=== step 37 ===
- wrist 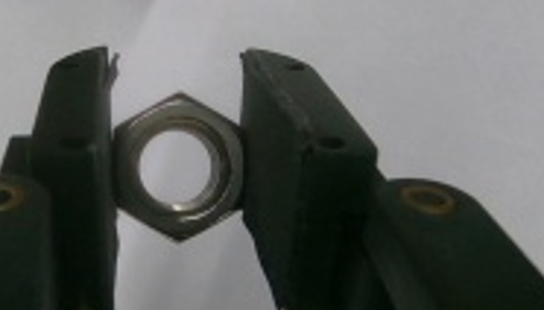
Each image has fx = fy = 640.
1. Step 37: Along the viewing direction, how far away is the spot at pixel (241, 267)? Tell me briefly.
About 173 mm from the camera.
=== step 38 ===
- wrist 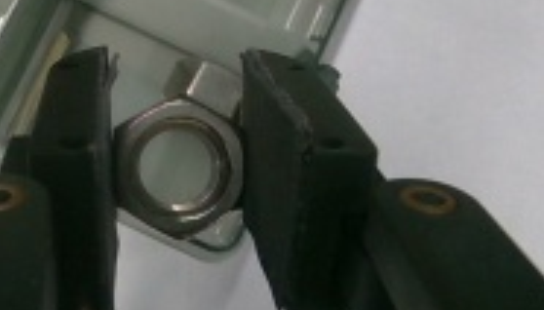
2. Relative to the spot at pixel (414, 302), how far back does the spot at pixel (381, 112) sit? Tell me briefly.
About 116 mm further away.
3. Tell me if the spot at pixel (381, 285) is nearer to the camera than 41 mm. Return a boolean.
false
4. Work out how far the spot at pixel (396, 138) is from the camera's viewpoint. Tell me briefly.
189 mm.
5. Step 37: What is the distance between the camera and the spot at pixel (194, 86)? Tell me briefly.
Looks like 176 mm.
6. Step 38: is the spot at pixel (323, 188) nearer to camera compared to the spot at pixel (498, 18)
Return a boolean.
true
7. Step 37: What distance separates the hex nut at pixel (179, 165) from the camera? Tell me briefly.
172 mm or so.
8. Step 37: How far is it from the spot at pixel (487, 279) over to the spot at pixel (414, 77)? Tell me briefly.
I'd say 126 mm.
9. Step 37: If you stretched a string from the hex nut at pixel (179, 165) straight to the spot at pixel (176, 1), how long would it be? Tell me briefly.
Roughly 46 mm in a straight line.
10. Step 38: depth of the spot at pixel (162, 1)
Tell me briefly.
Around 147 mm.
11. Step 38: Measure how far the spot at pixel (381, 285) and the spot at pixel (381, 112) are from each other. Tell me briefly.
About 109 mm, straight-line.
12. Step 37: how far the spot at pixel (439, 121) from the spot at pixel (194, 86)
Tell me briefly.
Straight line: 70 mm.
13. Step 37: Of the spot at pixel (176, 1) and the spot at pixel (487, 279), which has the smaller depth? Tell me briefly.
Closer: the spot at pixel (487, 279)
